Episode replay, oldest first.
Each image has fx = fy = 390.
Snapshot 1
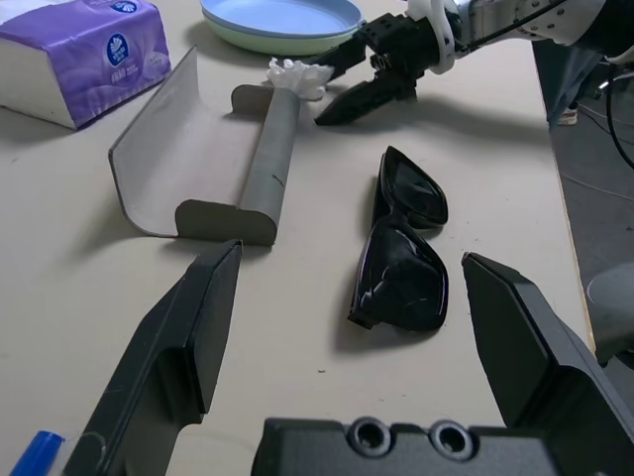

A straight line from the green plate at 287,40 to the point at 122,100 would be 0.182m long.
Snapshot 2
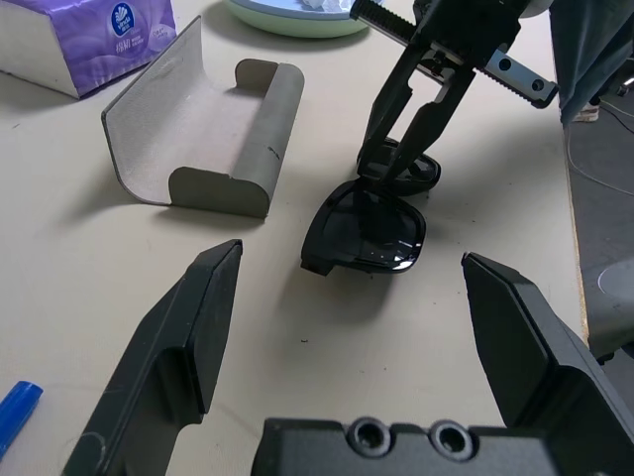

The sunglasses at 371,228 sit 0.220m from the camera.
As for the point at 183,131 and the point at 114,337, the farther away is the point at 183,131.
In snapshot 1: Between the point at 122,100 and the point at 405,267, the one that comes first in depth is the point at 405,267.
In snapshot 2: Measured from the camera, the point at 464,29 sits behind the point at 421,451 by 0.146m.
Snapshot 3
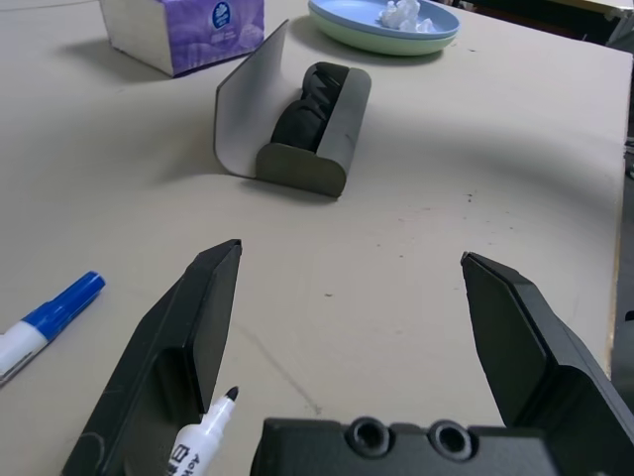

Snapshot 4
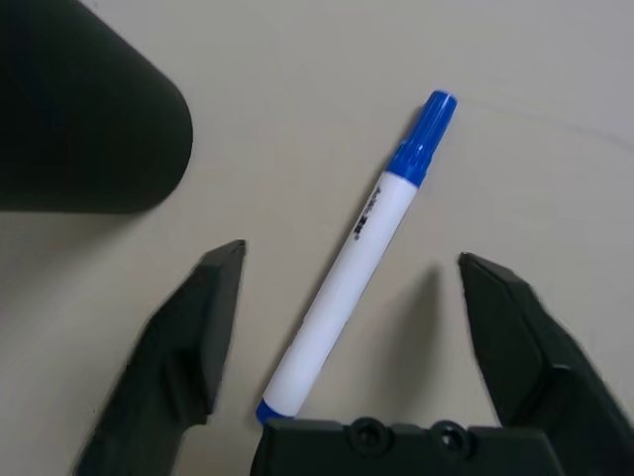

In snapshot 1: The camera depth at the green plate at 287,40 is 0.412m.
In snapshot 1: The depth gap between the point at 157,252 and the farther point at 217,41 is 0.223m.
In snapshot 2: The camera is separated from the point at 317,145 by 0.301m.
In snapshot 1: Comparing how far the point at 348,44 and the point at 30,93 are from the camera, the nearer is the point at 30,93.
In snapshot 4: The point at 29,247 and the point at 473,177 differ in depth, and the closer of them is the point at 473,177.
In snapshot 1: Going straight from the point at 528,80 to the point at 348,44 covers 0.244m.
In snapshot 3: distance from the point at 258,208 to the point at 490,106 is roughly 0.292m
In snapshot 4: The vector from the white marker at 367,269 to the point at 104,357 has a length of 0.122m.
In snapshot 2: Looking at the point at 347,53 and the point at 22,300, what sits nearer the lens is the point at 22,300.
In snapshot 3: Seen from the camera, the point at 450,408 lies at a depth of 0.174m.
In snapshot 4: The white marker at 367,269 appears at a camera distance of 0.142m.
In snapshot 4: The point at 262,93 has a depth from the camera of 0.155m.
